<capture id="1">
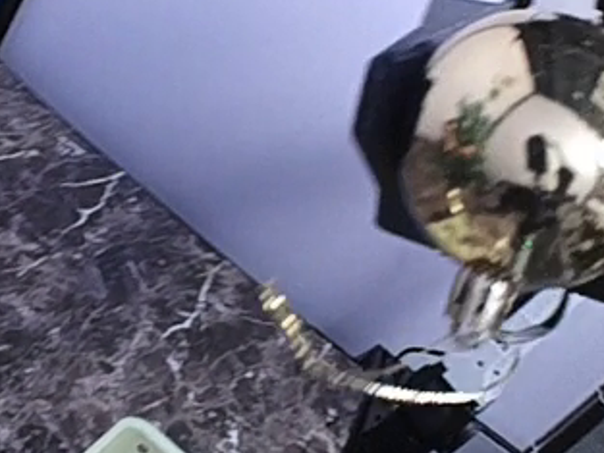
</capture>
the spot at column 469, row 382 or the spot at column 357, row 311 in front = The spot at column 469, row 382
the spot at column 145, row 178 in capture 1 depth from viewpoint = 36.0 inches
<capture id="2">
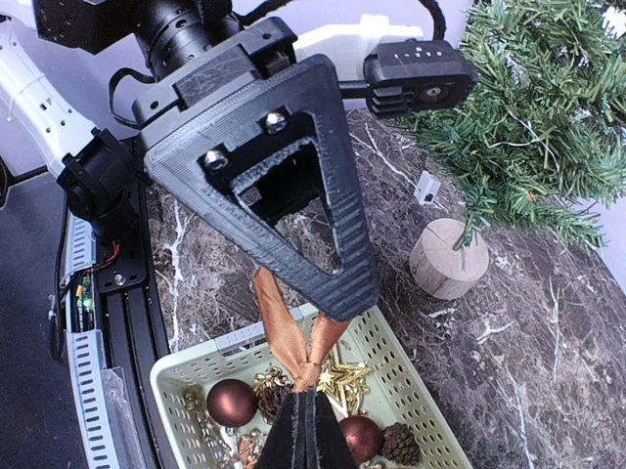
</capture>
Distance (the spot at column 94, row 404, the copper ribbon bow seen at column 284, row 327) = 12.6 inches
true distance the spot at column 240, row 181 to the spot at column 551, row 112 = 7.3 inches
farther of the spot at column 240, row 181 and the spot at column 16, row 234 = The spot at column 16, row 234
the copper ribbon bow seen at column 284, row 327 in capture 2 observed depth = 4.4 inches
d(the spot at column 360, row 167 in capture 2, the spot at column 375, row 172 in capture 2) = 1.0 inches
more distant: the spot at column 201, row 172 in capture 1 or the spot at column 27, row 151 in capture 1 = The spot at column 201, row 172 in capture 1
